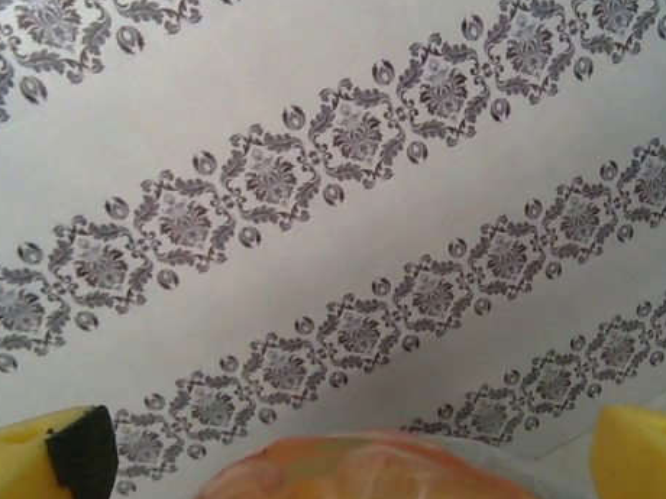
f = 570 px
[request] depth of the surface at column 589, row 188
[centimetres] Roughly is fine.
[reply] Approximately 39 centimetres.
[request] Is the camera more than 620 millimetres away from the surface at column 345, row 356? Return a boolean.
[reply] False
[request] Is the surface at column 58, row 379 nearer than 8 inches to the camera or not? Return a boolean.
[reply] False
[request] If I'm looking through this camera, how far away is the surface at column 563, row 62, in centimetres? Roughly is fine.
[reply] Approximately 35 centimetres.
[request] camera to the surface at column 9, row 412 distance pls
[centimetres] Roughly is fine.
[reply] Approximately 39 centimetres.
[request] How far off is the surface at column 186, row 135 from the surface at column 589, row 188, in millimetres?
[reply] Approximately 275 millimetres.
